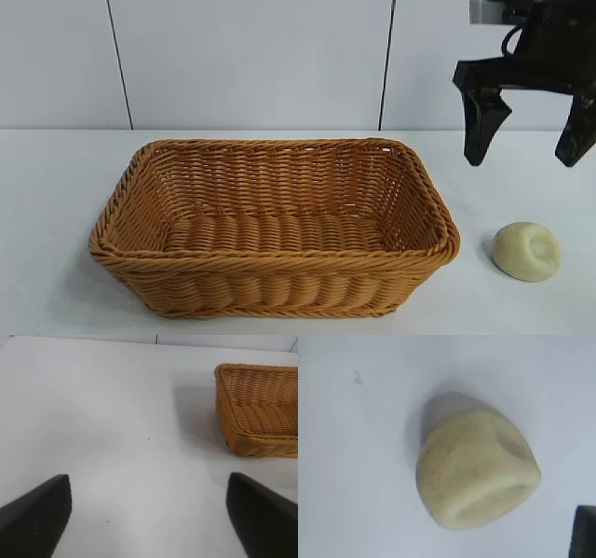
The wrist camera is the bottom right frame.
Along the camera's viewing axis, the egg yolk pastry at (478, 470) is 8 in out.
